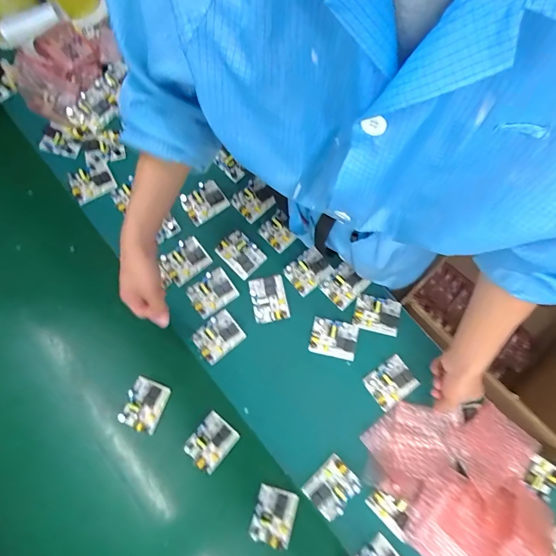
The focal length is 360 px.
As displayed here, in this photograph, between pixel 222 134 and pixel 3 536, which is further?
pixel 3 536

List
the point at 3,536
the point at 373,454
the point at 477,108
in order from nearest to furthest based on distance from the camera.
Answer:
the point at 477,108 → the point at 373,454 → the point at 3,536

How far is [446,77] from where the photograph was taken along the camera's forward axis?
0.695 feet

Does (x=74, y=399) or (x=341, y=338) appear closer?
(x=341, y=338)

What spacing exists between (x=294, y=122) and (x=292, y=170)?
0.202 feet

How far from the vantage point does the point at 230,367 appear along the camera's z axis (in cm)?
73.8

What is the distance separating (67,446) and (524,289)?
925 millimetres

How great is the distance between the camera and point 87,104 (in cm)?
75.9

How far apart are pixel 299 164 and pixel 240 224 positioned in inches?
15.03

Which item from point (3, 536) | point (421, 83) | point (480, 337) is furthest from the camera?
point (3, 536)

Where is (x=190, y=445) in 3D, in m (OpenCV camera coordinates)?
(-0.153, 0.293, 0.645)

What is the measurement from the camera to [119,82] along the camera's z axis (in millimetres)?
776

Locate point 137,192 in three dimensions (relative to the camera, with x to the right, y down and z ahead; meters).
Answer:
(-0.178, -0.110, 0.464)

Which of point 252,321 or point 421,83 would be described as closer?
point 421,83

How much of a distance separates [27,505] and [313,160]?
2.800 ft

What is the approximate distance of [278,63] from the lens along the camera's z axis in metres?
0.26

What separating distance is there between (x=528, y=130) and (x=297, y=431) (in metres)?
0.64

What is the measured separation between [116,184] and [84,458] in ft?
1.97

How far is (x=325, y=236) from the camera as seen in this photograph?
0.54 m

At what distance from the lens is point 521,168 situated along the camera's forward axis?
0.27 meters

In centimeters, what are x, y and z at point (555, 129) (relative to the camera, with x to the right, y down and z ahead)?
(19.9, -10.7, 24.7)

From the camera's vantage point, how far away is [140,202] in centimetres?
46.5

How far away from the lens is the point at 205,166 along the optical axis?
1.593 feet
